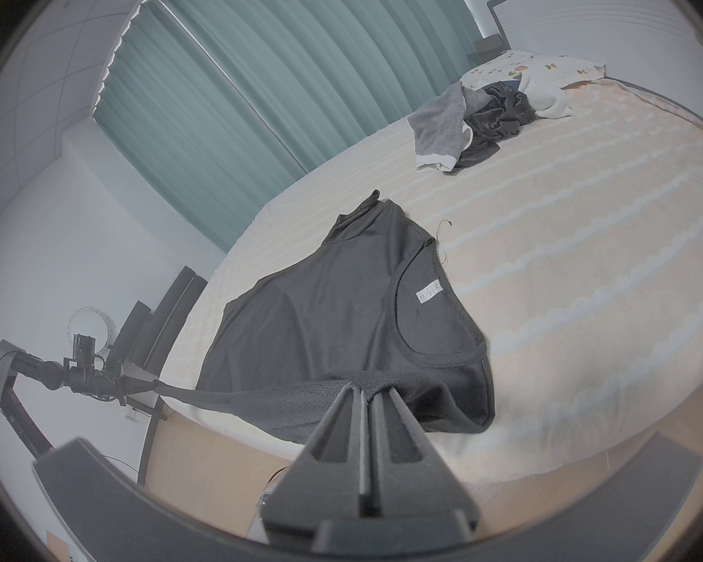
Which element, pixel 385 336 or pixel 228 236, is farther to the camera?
pixel 228 236

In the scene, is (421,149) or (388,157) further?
(388,157)

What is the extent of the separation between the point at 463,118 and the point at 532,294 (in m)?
0.371

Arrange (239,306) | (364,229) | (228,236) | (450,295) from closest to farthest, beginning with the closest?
(450,295) → (364,229) → (239,306) → (228,236)

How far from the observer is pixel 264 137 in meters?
1.386

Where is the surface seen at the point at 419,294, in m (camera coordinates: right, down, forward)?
(0.085, 0.017, 0.249)

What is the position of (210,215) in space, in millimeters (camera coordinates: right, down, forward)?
(-1564, -709, 1988)

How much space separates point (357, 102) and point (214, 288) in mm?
1489

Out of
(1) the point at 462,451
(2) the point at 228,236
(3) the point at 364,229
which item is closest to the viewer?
(1) the point at 462,451

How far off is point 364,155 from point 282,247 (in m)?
0.533

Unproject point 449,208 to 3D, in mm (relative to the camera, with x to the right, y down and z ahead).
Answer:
(161, -118, 310)

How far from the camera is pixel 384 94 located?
1.117 m

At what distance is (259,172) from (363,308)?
1857 mm

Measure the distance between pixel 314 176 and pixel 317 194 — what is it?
402 mm

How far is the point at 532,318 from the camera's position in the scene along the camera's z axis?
0.152 metres

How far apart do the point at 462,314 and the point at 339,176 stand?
2.535 feet

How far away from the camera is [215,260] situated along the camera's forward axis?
2.319 m

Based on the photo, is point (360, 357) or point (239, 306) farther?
point (239, 306)

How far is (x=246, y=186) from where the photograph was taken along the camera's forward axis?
1724 millimetres

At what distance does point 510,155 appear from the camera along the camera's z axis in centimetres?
29.6

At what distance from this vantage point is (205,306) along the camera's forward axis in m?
0.801

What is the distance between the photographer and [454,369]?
6.69 inches

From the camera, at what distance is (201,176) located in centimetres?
163.0
